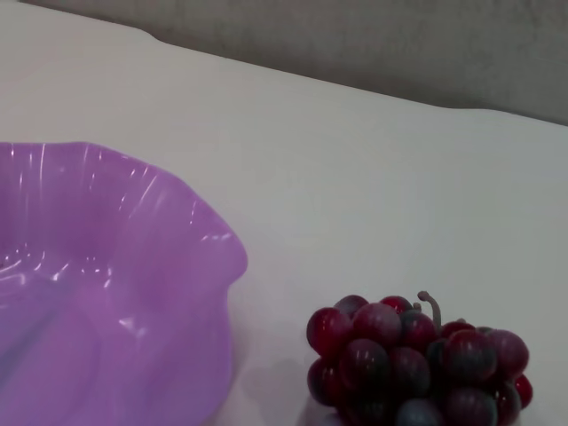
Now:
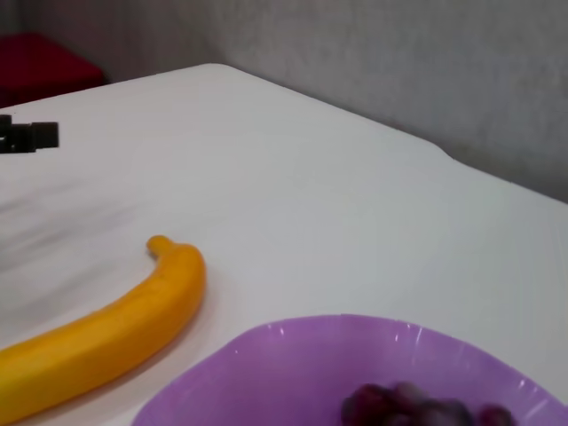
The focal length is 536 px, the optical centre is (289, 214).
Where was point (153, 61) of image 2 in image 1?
out of view
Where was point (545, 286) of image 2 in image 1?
[225, 126]
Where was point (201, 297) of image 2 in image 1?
out of view
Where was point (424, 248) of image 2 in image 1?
[114, 112]
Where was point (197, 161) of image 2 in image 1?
out of view
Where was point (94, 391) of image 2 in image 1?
out of view
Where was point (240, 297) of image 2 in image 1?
out of view
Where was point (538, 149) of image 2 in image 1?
[229, 19]
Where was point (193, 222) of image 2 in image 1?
out of view
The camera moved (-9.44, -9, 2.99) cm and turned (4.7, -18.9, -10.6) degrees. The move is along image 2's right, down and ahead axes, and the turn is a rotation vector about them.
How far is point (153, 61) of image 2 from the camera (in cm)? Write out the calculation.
Same point in image 1: out of view, so can't triangulate
Depth by eye ≈ 110.5 cm
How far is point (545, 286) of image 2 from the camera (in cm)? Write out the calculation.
Same point in image 1: (225, 126)
Lens distortion: small
Corrected for the turn = (225, 126) rotated by (-4.7, 18.9, 10.6) degrees = (416, 176)
Shift in x = 416 − 545 = -129 px
Pixels from centre = 416 − 289 = 127 px
Depth = (focal length × move right − pixels from centre × move ahead) ÷ shift = (536 × (-9.44) − 127 × 2.99) ÷ (-129) = (-5059.84 − 379.73) ÷ (-129) = -5439.57 ÷ (-129) = 42.2 cm
